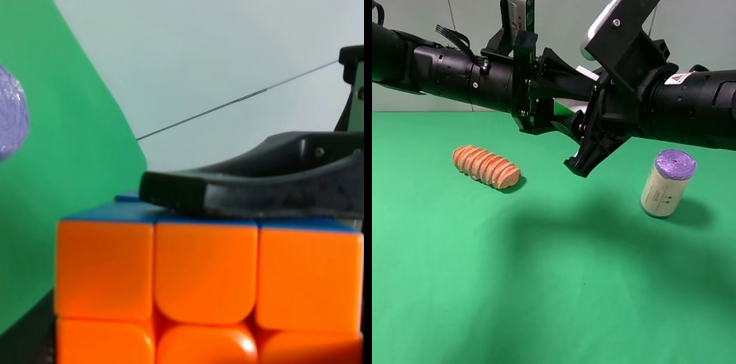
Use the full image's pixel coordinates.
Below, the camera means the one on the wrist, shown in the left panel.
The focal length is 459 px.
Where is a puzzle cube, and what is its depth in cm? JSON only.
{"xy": [204, 291], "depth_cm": 7.7}
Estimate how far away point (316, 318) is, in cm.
7.7
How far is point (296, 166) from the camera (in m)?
0.139
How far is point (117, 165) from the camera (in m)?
0.648
